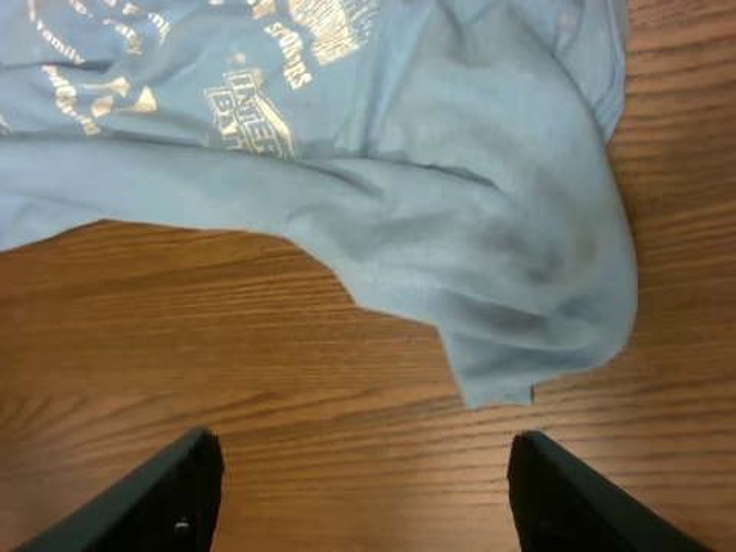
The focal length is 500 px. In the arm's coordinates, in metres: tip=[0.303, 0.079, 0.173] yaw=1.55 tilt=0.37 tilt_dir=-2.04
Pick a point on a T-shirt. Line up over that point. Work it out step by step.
T-shirt: at (376, 129)
Spot straight below the gripper: (472, 266)
Error right in the image ≈ -0.057 m
Error up in the image ≈ 0.063 m
Image right, in the arm's axes = (cos(yaw), sin(yaw)) = (cos(1.55), sin(1.55)) = (0.021, 1.000)
Image up, in the arm's axes = (-sin(yaw), cos(yaw)) = (-1.000, 0.021)
Move = error right × image right + error up × image up = -0.057 × (0.021, 1.000) + 0.063 × (-1.000, 0.021) = (-0.064, -0.056) m
Target = tip + move = (0.303, 0.079) + (-0.064, -0.056) = (0.239, 0.023) m
Distance to move = √((-0.064)² + (-0.056)²) = 0.085 m
Lined up to begin with (within 0.02 m)? 0.085 ≥ 0.02, so no
